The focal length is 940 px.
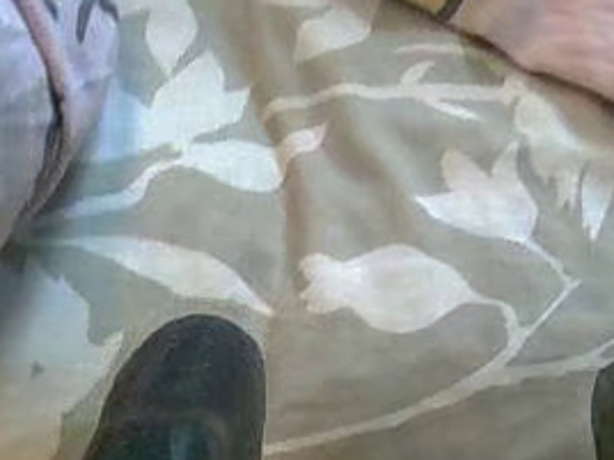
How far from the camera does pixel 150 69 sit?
0.254 m

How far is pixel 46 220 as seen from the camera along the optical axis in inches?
8.74

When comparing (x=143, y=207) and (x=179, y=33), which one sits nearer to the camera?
(x=143, y=207)

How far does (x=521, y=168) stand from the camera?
0.798ft

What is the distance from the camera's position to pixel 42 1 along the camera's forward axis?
0.689 ft

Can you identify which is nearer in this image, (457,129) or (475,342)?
(475,342)

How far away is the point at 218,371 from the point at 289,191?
144mm

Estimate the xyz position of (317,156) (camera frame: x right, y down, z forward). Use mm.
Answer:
(2, -18, 242)

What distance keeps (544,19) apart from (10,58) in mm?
146

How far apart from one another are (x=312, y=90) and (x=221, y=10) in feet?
0.124

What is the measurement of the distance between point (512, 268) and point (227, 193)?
0.073 m

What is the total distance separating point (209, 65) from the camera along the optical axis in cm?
25.7

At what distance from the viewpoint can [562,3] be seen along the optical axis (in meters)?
0.263

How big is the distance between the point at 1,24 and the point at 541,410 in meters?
0.145

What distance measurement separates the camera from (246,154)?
241 mm

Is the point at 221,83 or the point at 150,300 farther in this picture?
the point at 221,83

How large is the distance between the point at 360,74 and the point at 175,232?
70 mm

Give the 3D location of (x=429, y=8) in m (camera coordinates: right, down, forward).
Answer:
(0.035, -0.062, 0.268)

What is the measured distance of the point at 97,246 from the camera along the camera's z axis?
222 mm

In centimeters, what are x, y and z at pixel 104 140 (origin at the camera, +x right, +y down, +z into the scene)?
(-5.1, -2.2, 23.8)

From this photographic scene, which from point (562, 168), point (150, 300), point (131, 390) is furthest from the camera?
point (562, 168)

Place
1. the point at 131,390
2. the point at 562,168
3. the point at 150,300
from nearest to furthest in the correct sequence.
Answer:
1. the point at 131,390
2. the point at 150,300
3. the point at 562,168

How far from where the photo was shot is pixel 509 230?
0.234 m
